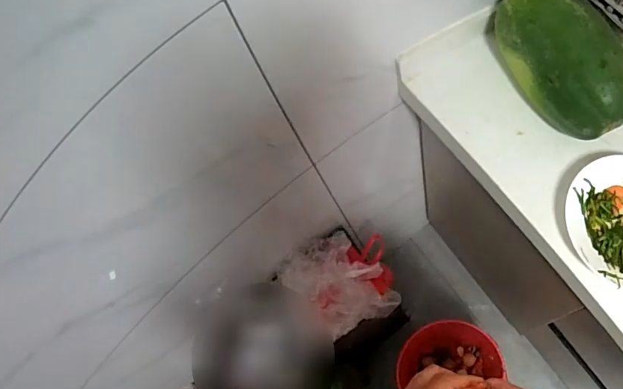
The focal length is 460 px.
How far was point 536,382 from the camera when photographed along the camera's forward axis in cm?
125.7

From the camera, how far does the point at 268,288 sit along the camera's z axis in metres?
1.08

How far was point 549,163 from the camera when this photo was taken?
2.022 ft

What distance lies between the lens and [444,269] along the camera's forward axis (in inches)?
58.99

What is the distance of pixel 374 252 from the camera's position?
1.00m

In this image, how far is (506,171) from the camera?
623 mm

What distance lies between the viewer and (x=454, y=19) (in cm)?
68.9

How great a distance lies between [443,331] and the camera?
1220 mm
